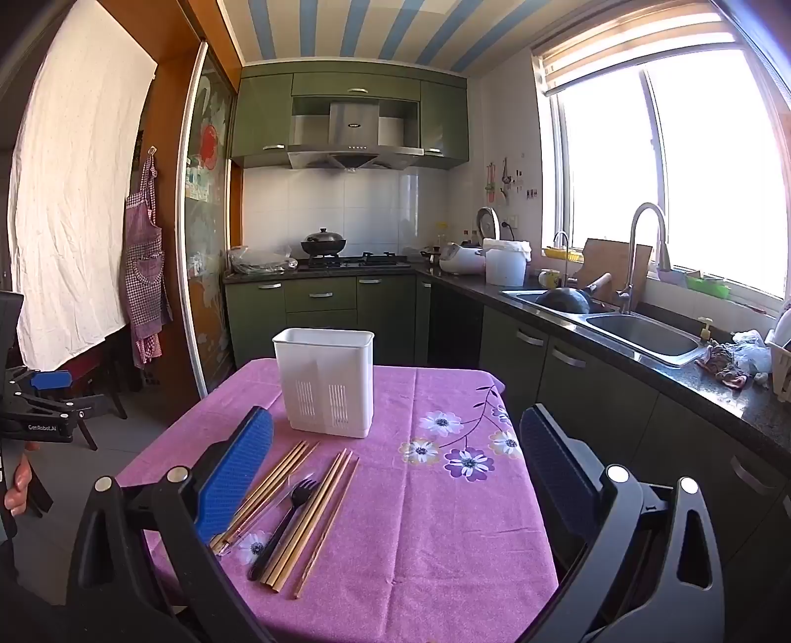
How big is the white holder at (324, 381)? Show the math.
Physical span: about 16.5 cm
Edges: (323, 329), (323, 433)
Apparent span = 433 - 329 = 104 px
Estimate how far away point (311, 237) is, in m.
1.961
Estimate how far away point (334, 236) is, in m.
2.012
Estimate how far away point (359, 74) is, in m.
1.640
